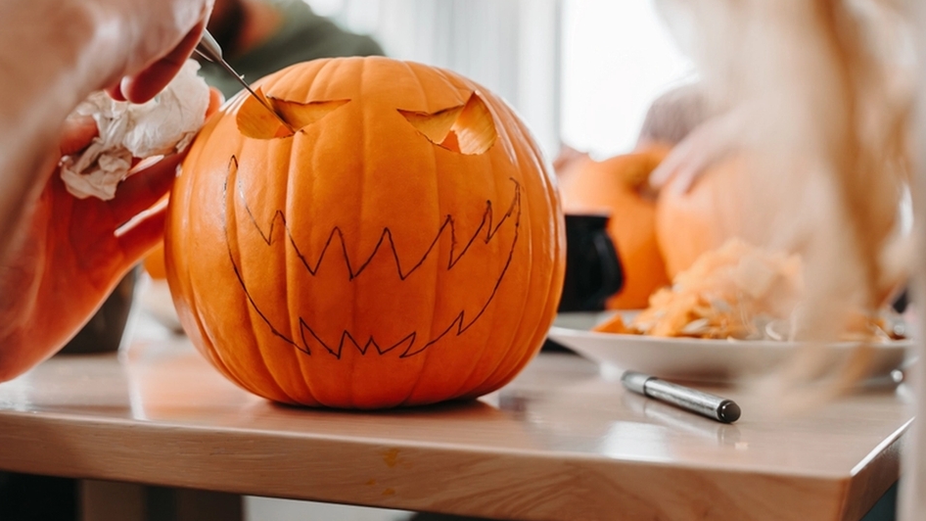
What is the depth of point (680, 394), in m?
0.65
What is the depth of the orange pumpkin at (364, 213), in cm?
64.8
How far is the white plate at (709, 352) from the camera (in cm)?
76.5
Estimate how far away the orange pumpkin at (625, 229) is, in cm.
130.9
